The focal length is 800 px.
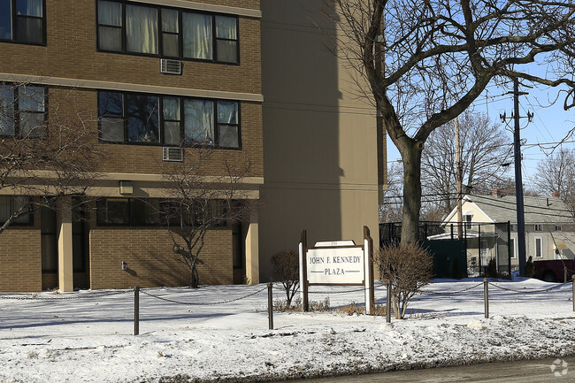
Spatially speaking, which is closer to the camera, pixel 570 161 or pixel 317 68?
pixel 317 68

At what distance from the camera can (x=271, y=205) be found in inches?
1239

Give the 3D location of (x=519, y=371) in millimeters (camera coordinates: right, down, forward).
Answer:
(3487, 2710, 11945)

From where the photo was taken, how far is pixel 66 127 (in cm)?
1838

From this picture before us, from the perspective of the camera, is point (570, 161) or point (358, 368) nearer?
point (358, 368)

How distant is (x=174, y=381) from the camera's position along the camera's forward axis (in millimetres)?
10938

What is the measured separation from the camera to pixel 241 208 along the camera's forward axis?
2816cm

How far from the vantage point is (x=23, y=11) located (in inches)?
980

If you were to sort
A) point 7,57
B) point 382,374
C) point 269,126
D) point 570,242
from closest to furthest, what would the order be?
point 382,374, point 7,57, point 269,126, point 570,242

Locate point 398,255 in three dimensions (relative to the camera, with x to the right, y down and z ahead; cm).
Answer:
(230, 132, 1650)

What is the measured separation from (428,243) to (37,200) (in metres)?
17.8

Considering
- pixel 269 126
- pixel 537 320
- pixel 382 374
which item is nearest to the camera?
pixel 382 374

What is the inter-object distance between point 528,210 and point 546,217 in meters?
1.54

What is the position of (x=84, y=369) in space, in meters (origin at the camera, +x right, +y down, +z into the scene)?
(-2.86, 2.50, 11.20)

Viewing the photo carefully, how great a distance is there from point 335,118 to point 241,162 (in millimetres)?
6493

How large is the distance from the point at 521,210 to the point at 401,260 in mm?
23045

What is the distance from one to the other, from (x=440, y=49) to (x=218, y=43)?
892cm

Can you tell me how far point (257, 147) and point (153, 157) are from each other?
157 inches

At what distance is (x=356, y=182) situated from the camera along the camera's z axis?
33406mm

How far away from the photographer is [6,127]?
74.5 feet

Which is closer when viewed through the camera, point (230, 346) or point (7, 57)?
point (230, 346)

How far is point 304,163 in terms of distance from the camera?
32.3 meters

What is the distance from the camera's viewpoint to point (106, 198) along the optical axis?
26.5 meters
